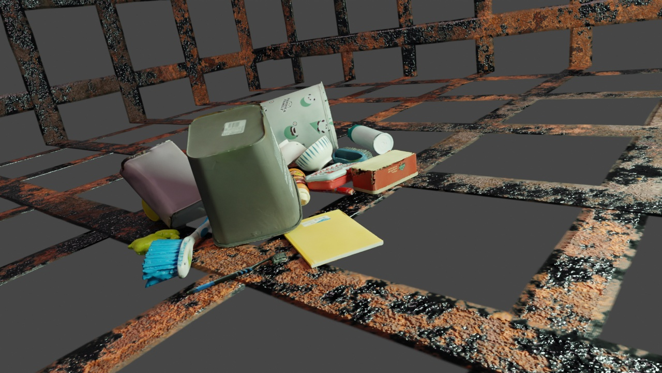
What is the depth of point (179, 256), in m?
0.935
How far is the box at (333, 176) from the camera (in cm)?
120.2
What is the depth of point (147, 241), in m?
0.997
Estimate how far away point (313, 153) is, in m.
1.325
